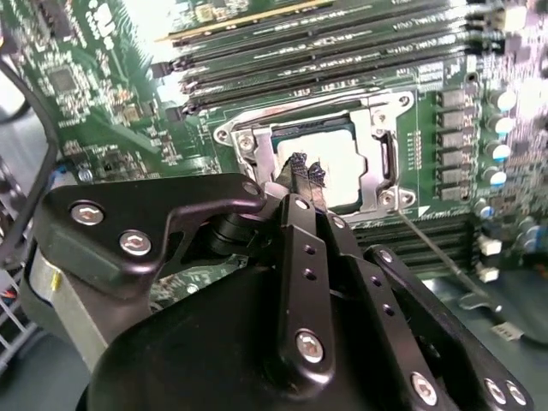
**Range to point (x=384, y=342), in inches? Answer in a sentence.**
The depth of point (x=384, y=342) is 2.8 in.

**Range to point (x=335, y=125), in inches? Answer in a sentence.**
The depth of point (x=335, y=125) is 6.8 in.

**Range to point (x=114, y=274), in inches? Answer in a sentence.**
The depth of point (x=114, y=274) is 2.6 in.

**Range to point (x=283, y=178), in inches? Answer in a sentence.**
The depth of point (x=283, y=178) is 6.1 in.

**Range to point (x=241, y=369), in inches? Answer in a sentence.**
The depth of point (x=241, y=369) is 2.4 in.

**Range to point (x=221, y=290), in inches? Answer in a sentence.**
The depth of point (x=221, y=290) is 3.0 in.

